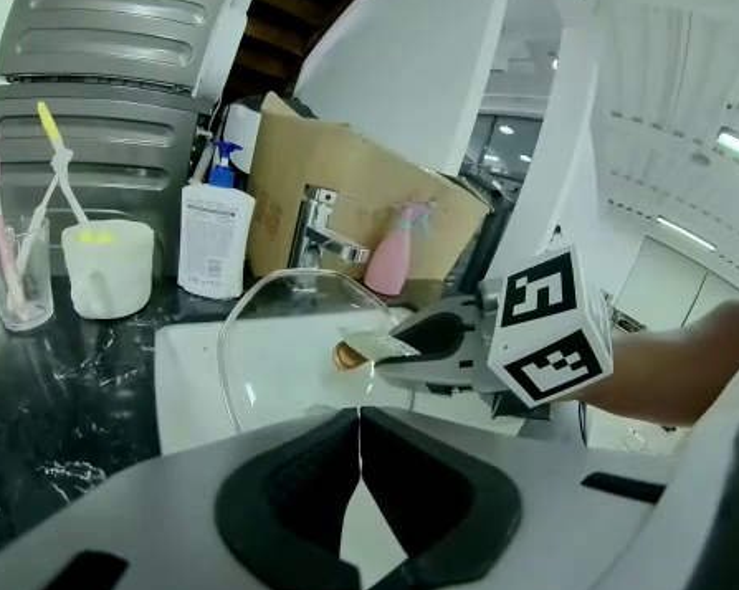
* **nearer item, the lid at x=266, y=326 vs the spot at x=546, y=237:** the lid at x=266, y=326
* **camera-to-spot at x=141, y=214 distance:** 41.3 cm
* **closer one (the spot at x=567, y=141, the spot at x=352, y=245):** the spot at x=352, y=245
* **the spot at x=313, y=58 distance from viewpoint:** 156.9 cm
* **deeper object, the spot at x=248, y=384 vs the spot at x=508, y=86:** the spot at x=508, y=86
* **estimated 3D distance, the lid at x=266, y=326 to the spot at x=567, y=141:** 183.7 cm
